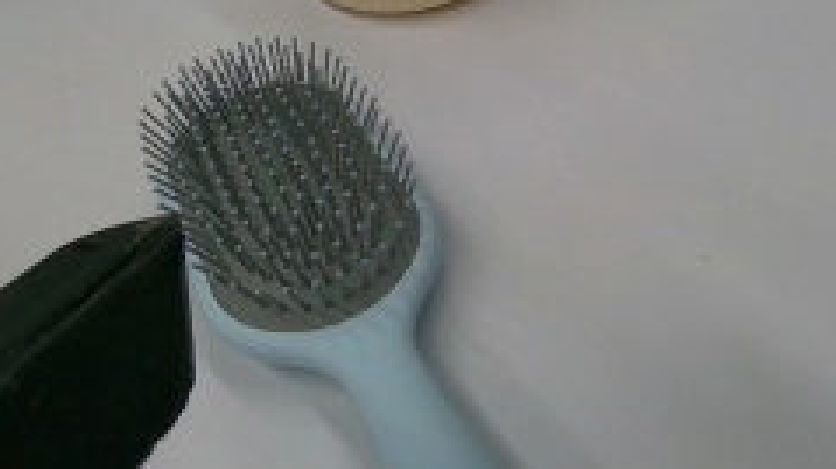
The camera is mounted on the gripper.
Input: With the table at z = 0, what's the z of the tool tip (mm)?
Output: 99
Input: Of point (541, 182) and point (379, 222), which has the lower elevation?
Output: point (541, 182)
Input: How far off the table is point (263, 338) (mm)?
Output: 18
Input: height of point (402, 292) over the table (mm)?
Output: 18
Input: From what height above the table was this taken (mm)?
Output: 187
